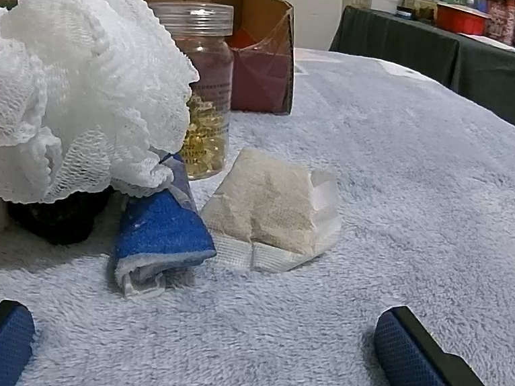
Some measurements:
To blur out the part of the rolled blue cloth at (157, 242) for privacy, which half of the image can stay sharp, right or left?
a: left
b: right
b
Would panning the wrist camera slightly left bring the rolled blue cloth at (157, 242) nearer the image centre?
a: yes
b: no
a
